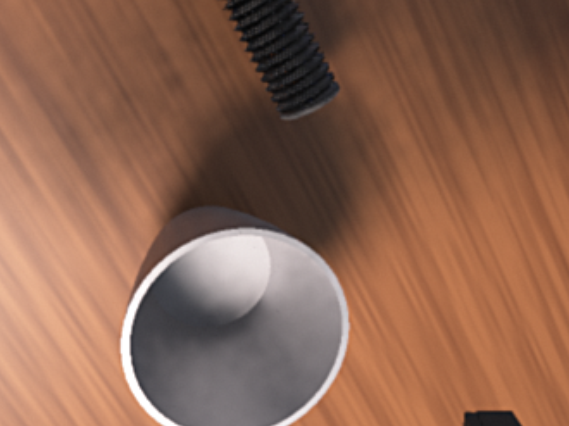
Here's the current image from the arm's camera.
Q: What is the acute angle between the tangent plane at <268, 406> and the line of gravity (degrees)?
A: 7°
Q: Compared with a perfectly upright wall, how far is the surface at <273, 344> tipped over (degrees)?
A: 10°
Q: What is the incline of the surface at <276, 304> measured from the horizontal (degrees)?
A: 79°
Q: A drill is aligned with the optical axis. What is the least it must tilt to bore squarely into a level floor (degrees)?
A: 21°
